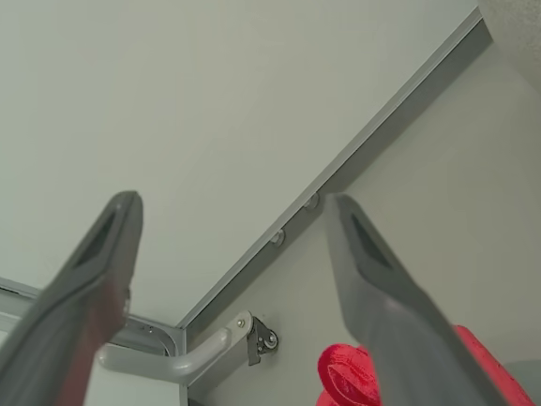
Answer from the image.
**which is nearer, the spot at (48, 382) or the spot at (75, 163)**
The spot at (48, 382)

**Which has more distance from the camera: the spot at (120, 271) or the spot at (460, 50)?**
The spot at (460, 50)

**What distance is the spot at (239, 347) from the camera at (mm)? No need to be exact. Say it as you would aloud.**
Eight hundred fifty-six millimetres

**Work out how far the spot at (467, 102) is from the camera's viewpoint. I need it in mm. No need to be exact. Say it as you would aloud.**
Six hundred seventy-eight millimetres

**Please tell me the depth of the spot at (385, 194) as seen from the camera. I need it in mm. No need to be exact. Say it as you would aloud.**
Seven hundred thirty-eight millimetres

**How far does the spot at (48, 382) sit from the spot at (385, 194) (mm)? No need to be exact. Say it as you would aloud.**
Seven hundred five millimetres

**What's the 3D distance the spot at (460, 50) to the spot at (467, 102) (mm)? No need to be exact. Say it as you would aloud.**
Ninety-nine millimetres

